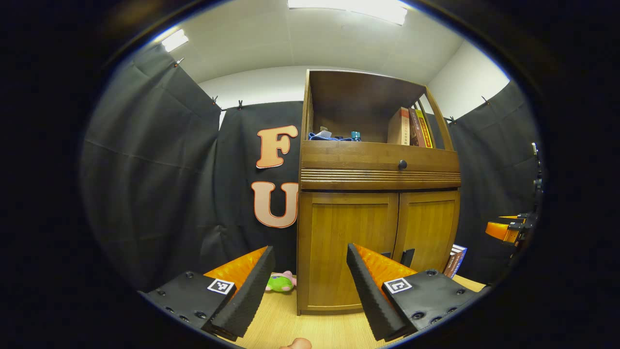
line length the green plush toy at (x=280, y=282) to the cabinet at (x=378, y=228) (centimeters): 61.5
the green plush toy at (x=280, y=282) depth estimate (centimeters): 61.9
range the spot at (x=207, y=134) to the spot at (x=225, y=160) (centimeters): 26.1
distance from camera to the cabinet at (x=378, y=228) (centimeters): 39.1
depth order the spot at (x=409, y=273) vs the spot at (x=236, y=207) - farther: spot at (x=236, y=207)
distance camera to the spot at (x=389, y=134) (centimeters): 76.9
